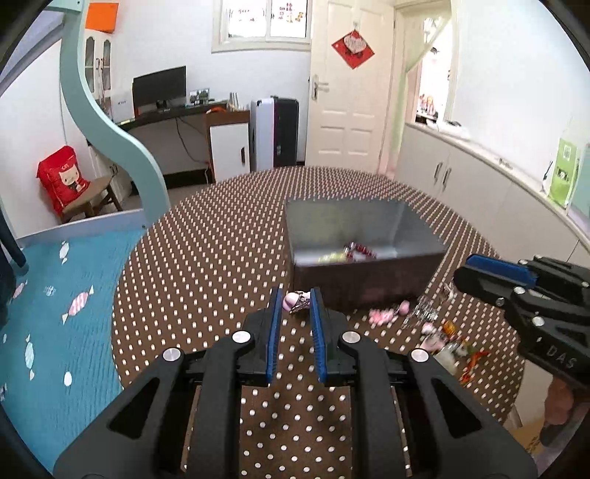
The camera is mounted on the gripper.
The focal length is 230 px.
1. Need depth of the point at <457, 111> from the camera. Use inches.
Estimated at 43.3 inches.
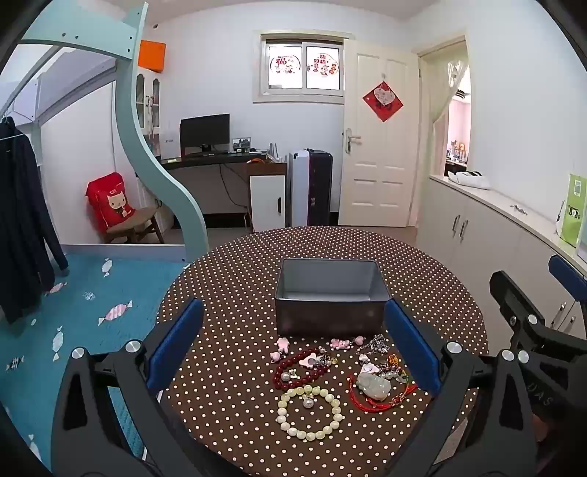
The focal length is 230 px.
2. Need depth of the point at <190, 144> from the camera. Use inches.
Estimated at 75.6 inches.
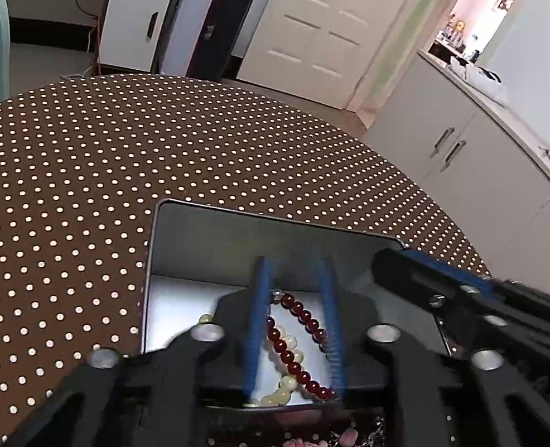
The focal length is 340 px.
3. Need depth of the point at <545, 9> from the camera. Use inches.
Estimated at 36.4 inches.
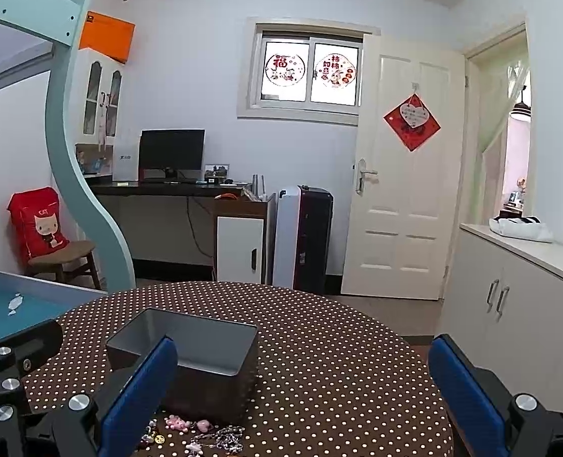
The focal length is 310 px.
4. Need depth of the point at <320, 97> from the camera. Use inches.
Estimated at 89.4 inches.
